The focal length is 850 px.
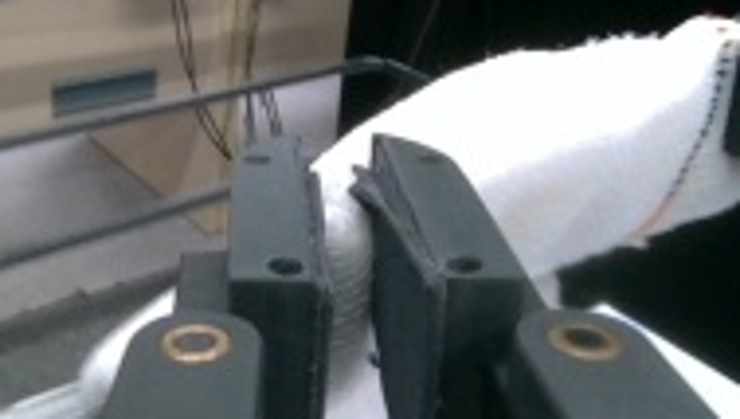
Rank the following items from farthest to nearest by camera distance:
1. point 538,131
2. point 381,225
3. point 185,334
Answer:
1. point 538,131
2. point 381,225
3. point 185,334

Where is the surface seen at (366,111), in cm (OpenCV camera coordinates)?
(-1.3, -17.5, 151.9)

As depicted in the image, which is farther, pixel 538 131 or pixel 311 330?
pixel 538 131

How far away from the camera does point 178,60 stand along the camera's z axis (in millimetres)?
1565

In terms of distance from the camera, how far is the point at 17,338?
4.700ft

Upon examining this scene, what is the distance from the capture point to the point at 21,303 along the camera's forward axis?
151.3 cm

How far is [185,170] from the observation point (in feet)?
5.948

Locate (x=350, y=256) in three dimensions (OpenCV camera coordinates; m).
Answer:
(-0.003, 0.005, 0.099)

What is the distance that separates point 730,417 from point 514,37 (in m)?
1.072

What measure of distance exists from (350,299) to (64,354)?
1449 mm

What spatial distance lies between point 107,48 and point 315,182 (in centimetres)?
145.2

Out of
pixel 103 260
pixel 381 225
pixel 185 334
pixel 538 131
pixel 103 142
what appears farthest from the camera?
pixel 103 142

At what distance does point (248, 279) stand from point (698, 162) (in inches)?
4.53

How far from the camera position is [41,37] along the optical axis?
4.446ft

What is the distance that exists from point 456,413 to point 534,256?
0.053 metres

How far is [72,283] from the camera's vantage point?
5.204 ft

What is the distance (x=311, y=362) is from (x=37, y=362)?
145.0cm

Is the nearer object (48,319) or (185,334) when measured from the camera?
(185,334)

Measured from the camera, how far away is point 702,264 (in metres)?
1.376

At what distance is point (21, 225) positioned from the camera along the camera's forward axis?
1.725 m

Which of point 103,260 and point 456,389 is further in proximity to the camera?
point 103,260

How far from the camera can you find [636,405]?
0.065 m

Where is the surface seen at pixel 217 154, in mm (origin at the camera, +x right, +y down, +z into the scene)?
(-315, -112, 1708)
